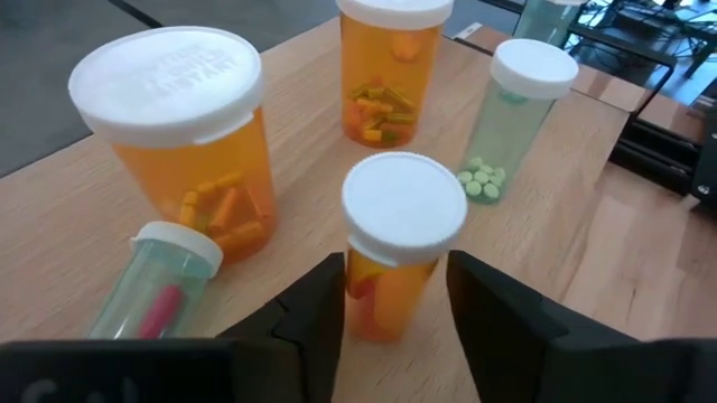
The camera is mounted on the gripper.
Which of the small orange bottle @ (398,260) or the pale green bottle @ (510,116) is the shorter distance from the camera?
small orange bottle
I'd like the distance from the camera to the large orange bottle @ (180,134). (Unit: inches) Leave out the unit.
3
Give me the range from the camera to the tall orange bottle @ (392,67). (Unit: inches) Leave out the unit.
6
